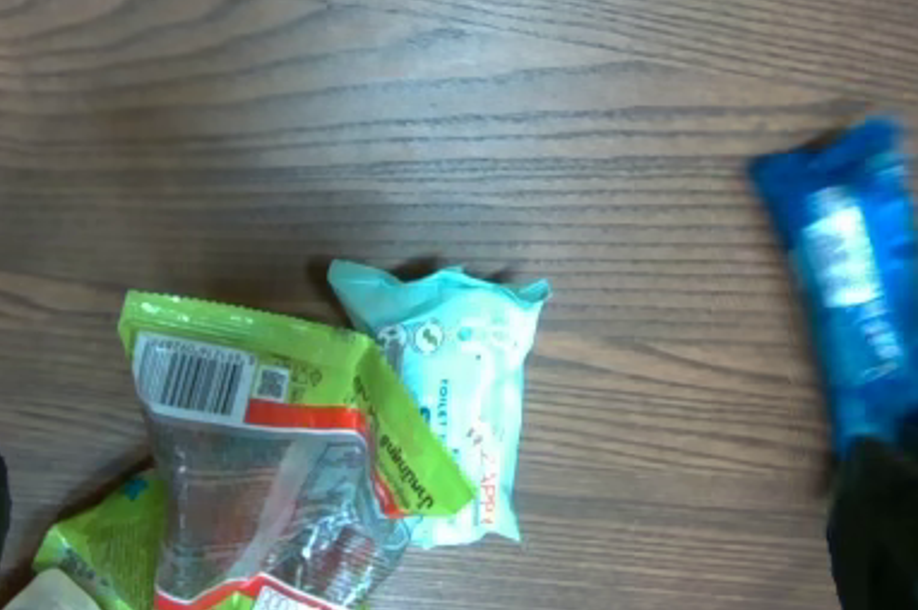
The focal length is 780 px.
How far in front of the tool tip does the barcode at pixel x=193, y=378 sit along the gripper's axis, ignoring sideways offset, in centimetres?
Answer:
12.4 cm
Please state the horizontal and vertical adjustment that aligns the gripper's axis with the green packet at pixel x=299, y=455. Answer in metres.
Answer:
left by 0.036 m, down by 0.118 m
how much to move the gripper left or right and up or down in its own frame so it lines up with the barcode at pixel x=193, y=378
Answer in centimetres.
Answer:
left by 6.6 cm, down by 8.4 cm
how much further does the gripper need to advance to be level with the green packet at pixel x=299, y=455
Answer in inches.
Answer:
5.0 in
